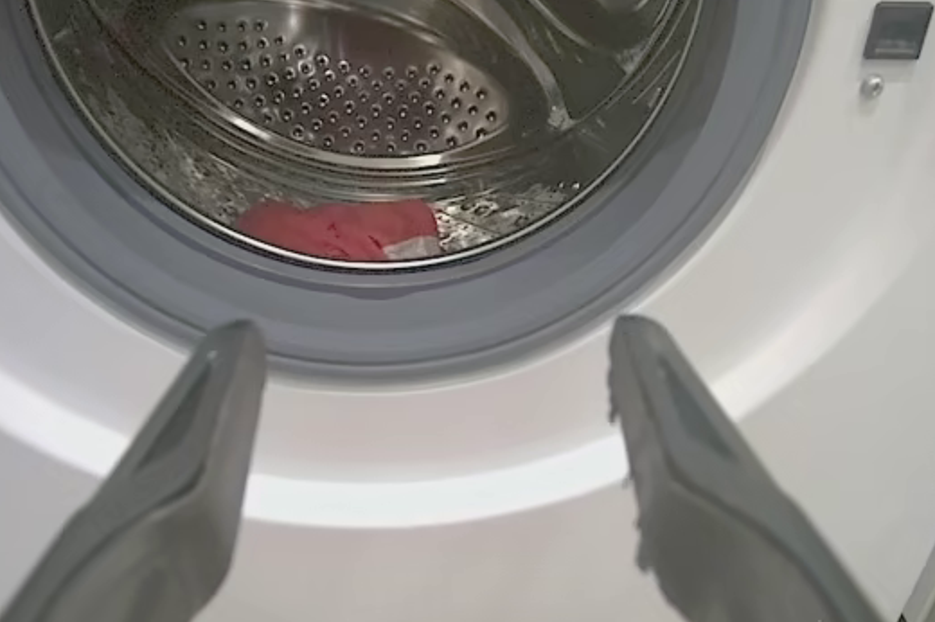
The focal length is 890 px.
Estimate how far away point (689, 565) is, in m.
0.082
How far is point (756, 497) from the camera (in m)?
0.078
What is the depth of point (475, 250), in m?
0.415
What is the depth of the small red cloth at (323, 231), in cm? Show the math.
Actual size ~ 9.1 cm
Edge pixels: (243, 232), (437, 230)
Size in pixels = sqrt((437 - 243)**2 + (232 - 230)**2) = 194 px
Depth = focal length * actual size / size in pixels = 890 * 9.1 / 194 = 41.7 cm
